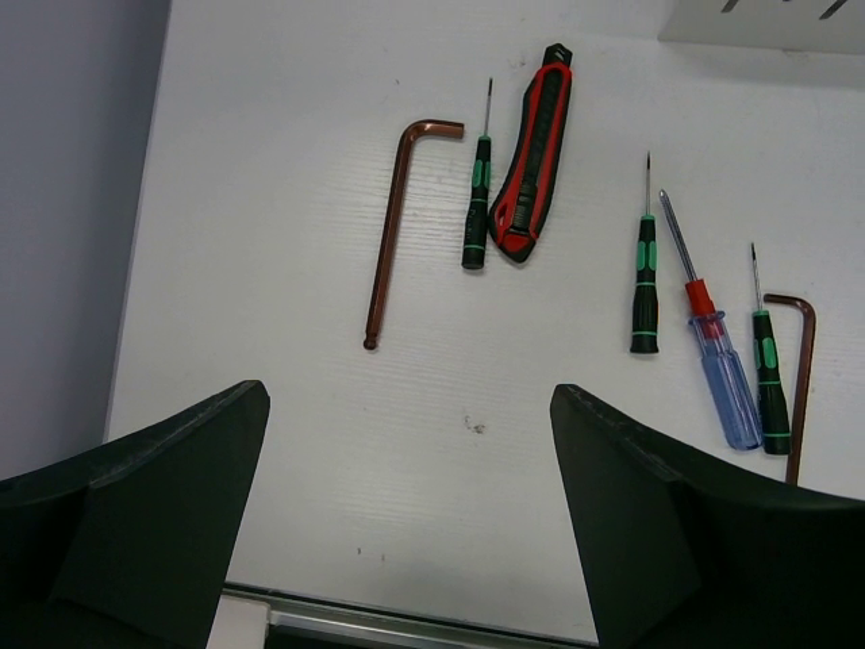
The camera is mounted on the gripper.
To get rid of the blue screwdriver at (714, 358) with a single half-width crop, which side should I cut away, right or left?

right

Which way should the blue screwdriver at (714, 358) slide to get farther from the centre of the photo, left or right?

right

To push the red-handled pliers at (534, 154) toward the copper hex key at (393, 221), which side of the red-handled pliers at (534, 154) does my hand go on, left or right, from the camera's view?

right

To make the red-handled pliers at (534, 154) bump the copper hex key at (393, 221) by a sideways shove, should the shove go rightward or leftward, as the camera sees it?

leftward

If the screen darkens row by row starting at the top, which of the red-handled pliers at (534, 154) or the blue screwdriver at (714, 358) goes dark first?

the red-handled pliers

